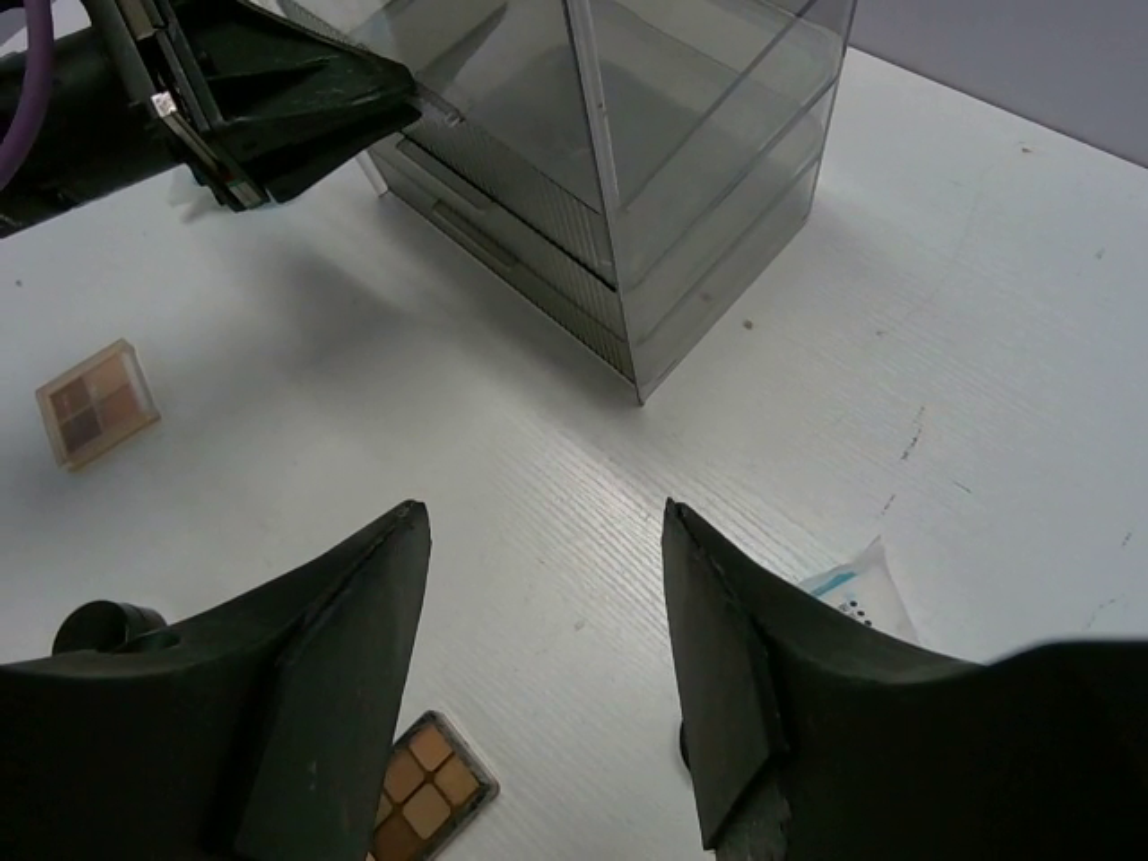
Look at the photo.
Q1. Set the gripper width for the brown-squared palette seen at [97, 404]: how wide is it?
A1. about 0.07 m

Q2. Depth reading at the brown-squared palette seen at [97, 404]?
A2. about 0.46 m

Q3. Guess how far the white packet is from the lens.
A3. about 0.32 m

